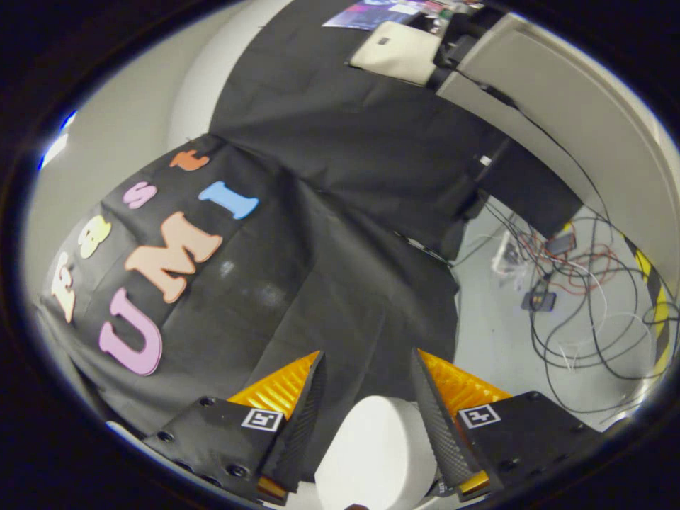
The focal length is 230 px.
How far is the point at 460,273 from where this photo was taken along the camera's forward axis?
1069mm

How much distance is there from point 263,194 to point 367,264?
644 millimetres

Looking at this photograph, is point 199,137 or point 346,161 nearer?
point 346,161

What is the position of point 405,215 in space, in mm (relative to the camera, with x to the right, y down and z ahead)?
(337, -239, 1162)

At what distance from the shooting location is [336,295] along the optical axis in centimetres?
88.0

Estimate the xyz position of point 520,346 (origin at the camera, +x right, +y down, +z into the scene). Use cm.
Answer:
(51.2, 30.3, 46.5)

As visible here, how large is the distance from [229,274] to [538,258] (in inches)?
42.24

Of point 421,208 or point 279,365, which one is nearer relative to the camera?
point 279,365

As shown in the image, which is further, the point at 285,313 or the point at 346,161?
the point at 346,161

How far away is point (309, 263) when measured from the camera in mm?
940

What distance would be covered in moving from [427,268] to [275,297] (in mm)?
722

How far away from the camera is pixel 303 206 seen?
113.9cm

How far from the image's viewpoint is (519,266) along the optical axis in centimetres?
63.6

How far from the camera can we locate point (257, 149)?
3.939ft

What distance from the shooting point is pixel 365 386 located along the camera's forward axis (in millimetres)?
666

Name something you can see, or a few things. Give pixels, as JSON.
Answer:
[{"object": "white toilet lid", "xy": [376, 457]}, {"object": "yellow-and-black striped strip", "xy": [656, 297]}, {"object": "grey panel", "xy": [571, 113]}]

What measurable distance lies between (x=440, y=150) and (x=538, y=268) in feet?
2.353

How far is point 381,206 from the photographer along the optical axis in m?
1.168
